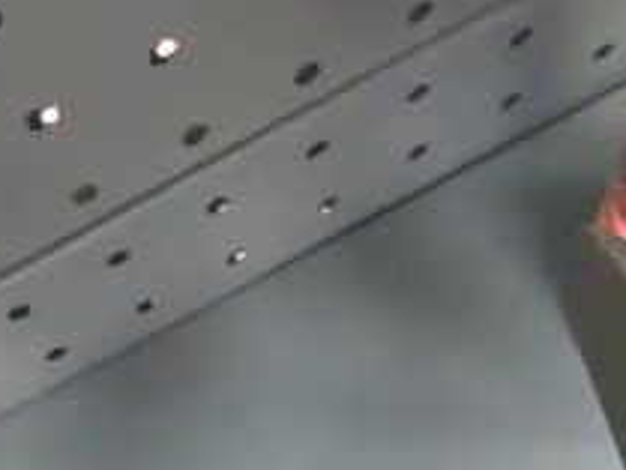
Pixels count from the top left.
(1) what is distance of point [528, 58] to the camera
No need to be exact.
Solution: Approx. 0.24 m
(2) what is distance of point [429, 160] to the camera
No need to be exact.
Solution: Approx. 0.25 m
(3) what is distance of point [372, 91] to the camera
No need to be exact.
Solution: Approx. 0.22 m
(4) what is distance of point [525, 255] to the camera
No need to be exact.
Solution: Approx. 0.24 m
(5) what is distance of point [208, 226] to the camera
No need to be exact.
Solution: Approx. 0.22 m
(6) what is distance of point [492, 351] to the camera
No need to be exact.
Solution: Approx. 0.22 m
